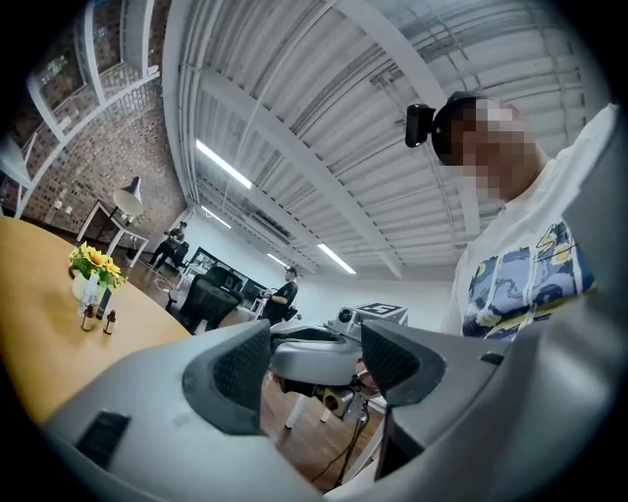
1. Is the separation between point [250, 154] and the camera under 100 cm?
No
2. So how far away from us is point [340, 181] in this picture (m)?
About 2.195 m
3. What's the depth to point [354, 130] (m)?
About 1.473 m
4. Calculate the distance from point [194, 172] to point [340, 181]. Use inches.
About 136.5 in
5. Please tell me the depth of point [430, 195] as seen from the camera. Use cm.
About 171.9 cm
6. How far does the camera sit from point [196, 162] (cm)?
About 293.0 cm
